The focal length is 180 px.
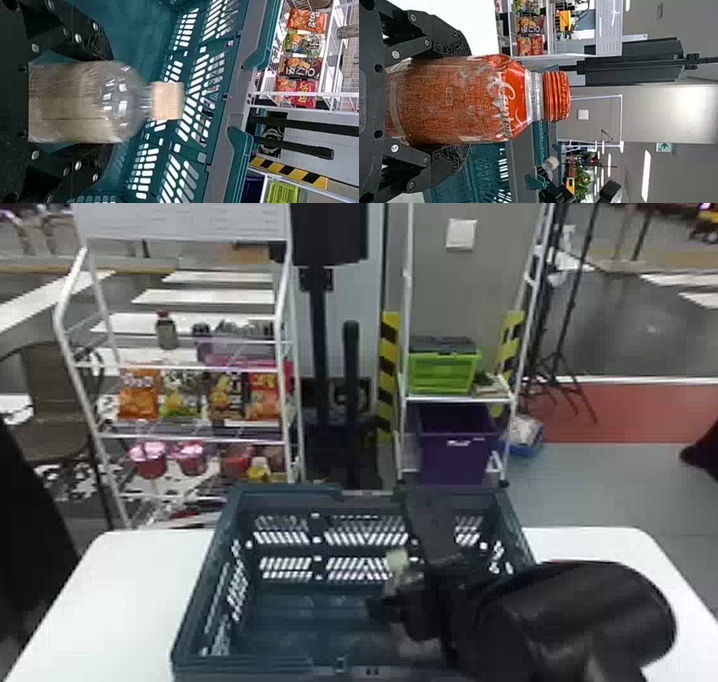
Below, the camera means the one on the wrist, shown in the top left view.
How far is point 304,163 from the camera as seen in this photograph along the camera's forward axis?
5.327 feet

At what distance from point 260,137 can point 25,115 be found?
159.3 cm

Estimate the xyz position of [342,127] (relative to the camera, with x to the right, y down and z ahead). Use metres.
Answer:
(0.791, 0.131, 0.899)

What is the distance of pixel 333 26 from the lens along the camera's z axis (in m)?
0.918

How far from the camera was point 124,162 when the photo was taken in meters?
0.364

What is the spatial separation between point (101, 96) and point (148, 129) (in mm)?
239

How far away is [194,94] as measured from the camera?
296 mm

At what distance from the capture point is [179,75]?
1.123 ft

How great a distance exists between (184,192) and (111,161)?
0.171 meters

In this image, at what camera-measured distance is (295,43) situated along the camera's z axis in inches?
45.94

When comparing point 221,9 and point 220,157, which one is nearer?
point 220,157

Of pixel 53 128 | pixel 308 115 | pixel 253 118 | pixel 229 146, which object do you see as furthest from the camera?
pixel 308 115

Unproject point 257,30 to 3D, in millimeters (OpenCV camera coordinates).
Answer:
(99, -91, 239)

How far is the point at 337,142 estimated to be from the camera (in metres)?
1.479

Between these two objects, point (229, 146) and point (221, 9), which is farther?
point (221, 9)

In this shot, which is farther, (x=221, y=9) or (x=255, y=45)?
(x=221, y=9)

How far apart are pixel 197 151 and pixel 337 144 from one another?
1.757 meters

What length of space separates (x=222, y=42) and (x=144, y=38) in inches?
6.99

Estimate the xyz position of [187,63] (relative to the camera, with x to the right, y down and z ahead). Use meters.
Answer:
(0.010, -0.067, 0.335)

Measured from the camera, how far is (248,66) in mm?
233

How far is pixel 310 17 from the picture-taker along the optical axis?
1180 millimetres

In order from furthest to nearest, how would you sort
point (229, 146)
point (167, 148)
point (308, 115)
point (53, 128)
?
point (308, 115)
point (167, 148)
point (229, 146)
point (53, 128)

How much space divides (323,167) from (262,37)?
178.3 centimetres
